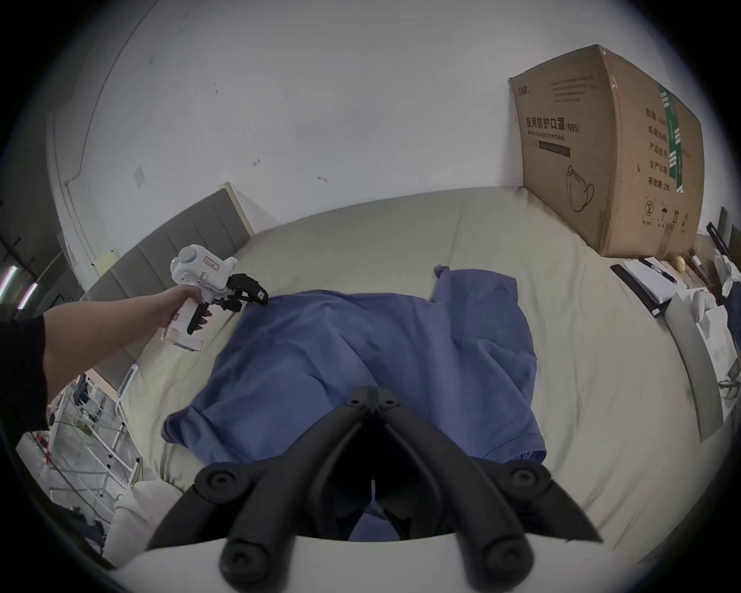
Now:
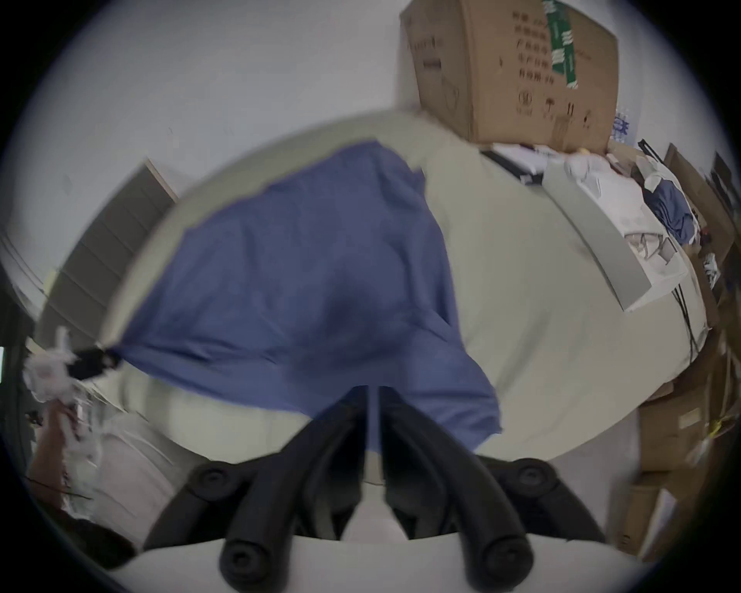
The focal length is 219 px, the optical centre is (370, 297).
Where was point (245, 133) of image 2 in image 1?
[339, 186]
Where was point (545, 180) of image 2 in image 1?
[668, 312]
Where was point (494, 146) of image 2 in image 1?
[625, 264]
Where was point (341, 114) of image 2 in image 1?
[445, 186]
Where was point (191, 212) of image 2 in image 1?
[273, 263]
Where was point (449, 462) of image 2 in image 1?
on the gripper
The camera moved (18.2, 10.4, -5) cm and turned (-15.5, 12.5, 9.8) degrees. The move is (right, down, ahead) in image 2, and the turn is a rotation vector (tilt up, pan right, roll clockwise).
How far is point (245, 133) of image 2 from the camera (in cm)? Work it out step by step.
In image 1: (339, 186)
Lens distortion: too large to triangulate
Estimated depth ≈ 77.0 cm
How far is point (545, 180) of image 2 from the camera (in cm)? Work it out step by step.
In image 1: (668, 312)
Lens distortion: too large to triangulate
Estimated depth ≈ 28.6 cm
